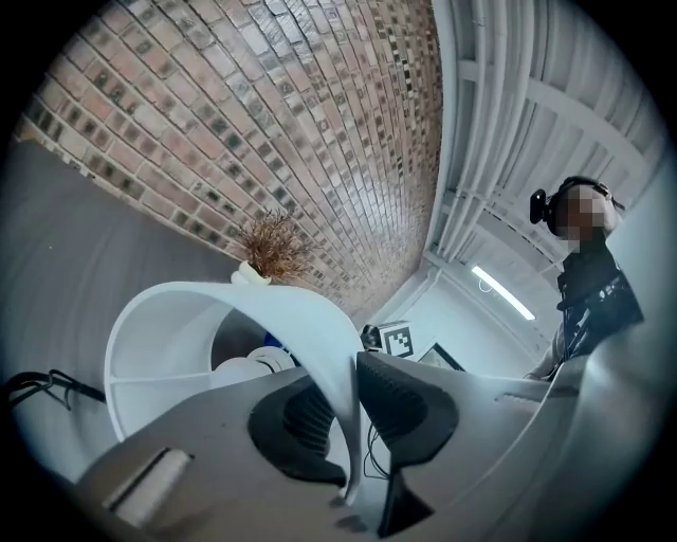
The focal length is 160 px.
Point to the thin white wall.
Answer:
[212, 328]

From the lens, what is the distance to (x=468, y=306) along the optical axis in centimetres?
273.8

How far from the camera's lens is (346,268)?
1.353 metres

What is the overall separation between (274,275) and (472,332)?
3.696 meters

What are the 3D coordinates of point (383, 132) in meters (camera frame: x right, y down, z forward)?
(0.219, -0.743, 0.680)

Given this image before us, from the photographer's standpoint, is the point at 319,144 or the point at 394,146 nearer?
the point at 319,144

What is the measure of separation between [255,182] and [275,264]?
0.361 meters

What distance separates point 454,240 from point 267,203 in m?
2.588

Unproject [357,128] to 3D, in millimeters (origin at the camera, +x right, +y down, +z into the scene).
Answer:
(67, -659, 588)

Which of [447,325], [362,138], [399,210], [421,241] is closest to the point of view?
[362,138]

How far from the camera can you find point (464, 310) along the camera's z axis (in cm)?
274.3

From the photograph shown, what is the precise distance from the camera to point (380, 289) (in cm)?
247.2

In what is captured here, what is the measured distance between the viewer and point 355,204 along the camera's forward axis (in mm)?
931

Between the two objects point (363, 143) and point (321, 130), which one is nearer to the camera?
point (321, 130)

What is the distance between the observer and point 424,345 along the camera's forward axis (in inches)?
112.74

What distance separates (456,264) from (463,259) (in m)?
0.315

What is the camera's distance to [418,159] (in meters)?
1.001

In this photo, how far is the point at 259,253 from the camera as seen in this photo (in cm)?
39.2
